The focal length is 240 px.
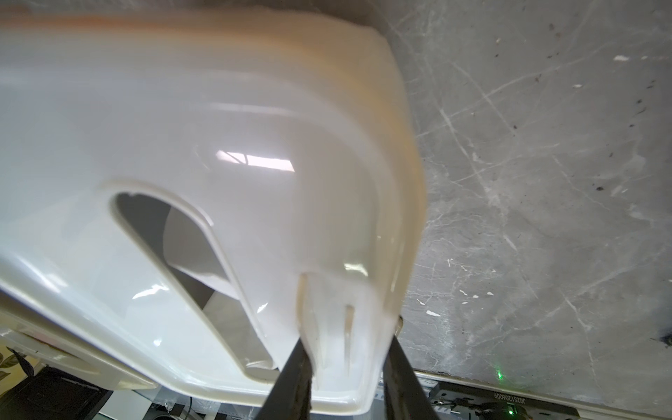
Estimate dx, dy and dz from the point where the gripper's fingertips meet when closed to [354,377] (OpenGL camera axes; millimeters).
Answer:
(5, -22, -15)

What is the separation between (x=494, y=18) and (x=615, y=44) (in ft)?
0.193

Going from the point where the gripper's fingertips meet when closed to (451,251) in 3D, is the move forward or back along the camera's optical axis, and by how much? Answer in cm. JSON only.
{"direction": "forward", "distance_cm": 10.7}

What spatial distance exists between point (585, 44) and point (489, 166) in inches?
2.62

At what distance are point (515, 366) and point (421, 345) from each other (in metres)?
0.121

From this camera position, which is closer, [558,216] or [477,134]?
[477,134]

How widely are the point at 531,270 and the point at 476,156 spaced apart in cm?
12.0

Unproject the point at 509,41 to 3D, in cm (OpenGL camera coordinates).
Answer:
(8.2, 7.8, -11.7)

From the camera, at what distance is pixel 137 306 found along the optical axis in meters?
0.088

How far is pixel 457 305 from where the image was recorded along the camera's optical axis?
244 millimetres

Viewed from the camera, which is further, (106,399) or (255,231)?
(106,399)

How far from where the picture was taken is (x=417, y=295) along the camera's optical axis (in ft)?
0.800

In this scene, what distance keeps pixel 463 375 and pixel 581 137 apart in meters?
0.325

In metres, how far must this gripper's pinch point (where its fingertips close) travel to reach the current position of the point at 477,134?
0.133

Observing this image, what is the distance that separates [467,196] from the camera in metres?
0.169

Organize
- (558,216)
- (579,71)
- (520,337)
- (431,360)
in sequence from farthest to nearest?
(431,360), (520,337), (558,216), (579,71)

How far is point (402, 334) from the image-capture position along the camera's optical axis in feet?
0.963

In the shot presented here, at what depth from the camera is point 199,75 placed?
44 mm

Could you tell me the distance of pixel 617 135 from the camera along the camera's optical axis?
0.438ft

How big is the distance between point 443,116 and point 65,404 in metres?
0.539

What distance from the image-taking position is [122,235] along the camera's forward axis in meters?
0.068

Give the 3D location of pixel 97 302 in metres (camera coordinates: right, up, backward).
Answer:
(-0.087, -0.030, -0.084)

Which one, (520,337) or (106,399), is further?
(106,399)

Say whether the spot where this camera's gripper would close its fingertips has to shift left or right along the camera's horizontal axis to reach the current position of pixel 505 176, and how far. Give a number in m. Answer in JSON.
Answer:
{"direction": "right", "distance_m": 0.107}

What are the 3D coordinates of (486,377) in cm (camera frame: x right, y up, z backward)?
(20.0, -21.8, -32.9)

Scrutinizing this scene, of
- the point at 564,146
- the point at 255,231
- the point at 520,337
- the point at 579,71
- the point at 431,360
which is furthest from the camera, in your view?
the point at 431,360

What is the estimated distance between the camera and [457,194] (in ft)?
0.555
